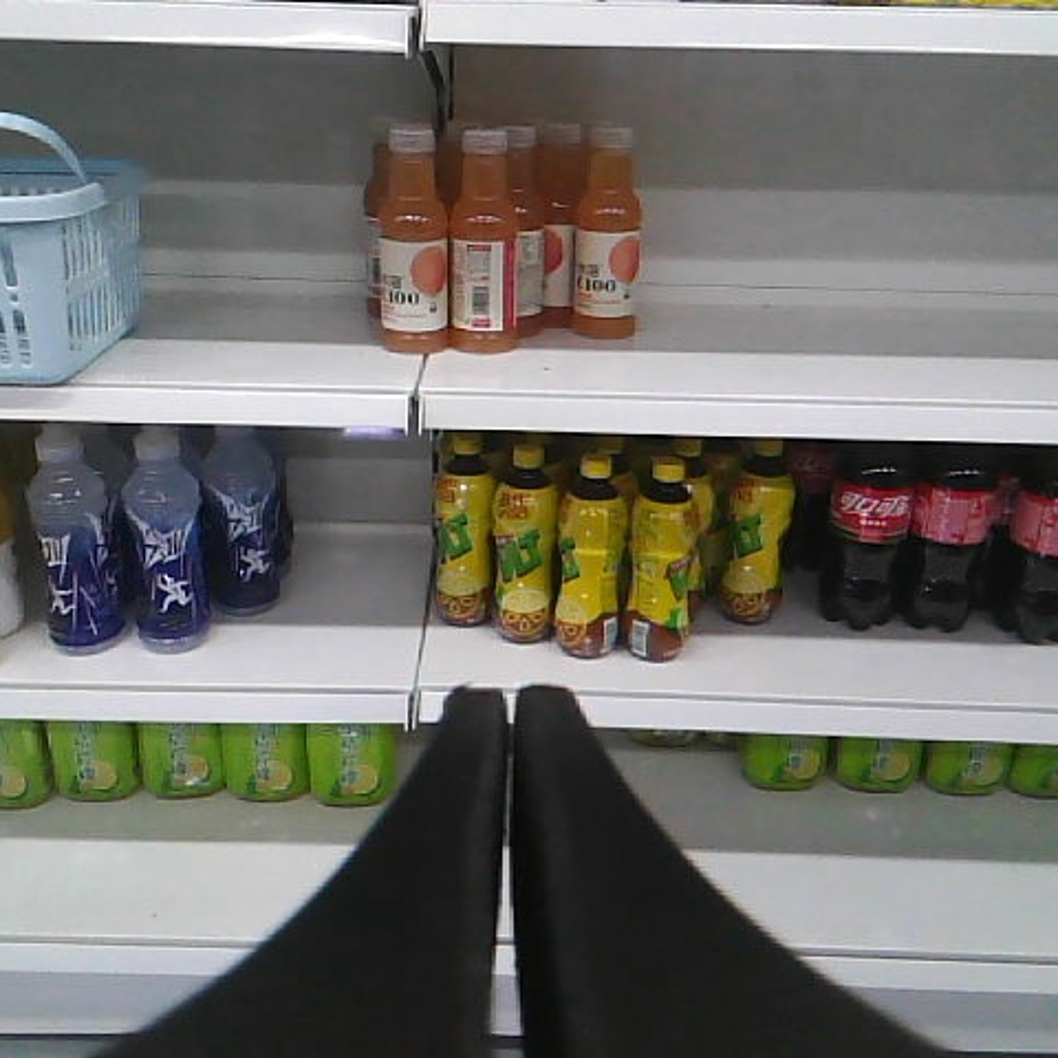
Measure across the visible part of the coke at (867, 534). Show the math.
True size ≈ 7.3 cm
Endpoints: (829, 530), (903, 539)
Size in the image = √((903 - 829)² + (539 - 530)²) = 75 px
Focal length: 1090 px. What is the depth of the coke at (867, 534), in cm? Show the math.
Distance = focal length × true size / size in the image = 1090 × 7.3 / 75 = 106.1 cm
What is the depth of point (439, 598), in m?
1.154
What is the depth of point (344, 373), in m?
0.964
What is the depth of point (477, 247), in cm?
98.5
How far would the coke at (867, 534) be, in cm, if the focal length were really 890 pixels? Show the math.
Distance = focal length × true size / size in the image = 890 × 7.3 / 75 = 86.6 cm
